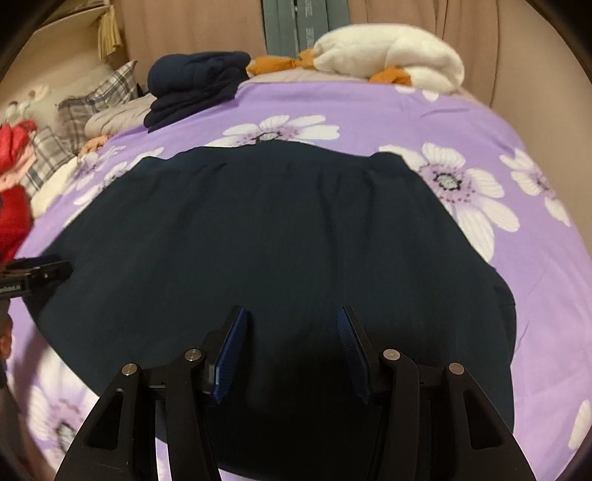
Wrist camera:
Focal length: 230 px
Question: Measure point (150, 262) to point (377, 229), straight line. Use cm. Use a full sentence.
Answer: The 3D distance between point (150, 262) and point (377, 229) comes to 18.3 cm.

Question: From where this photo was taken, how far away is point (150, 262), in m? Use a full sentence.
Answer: Along the camera's viewing axis, point (150, 262) is 0.163 m out.

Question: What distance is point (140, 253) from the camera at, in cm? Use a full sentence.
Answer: Looking through the camera, point (140, 253) is about 17.1 cm away.

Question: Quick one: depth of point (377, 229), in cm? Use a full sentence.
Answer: Point (377, 229) is at a depth of 15.8 cm.

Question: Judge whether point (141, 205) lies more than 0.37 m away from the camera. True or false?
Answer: false

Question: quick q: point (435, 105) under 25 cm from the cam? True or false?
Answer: false

